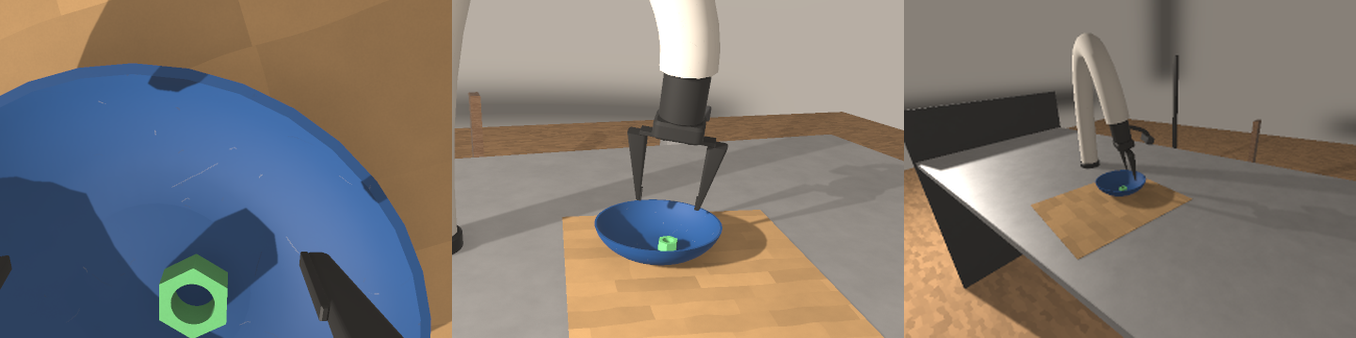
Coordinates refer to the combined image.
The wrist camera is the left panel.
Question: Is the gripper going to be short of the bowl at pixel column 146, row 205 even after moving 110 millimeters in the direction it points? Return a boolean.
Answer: false

